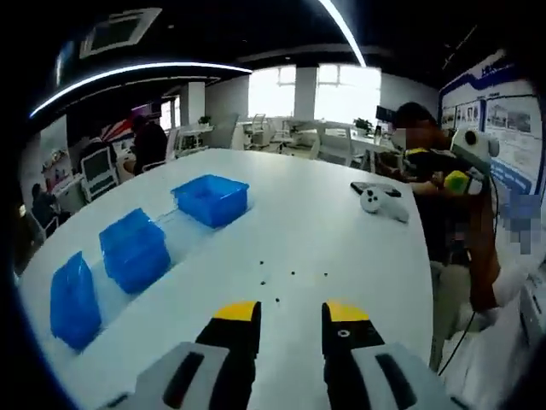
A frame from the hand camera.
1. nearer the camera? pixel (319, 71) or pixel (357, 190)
Pixel (357, 190) is the nearer one.
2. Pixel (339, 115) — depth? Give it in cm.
Depth: 383 centimetres.
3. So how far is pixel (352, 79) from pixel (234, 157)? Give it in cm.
About 443 centimetres.
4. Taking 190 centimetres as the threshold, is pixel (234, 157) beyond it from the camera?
no
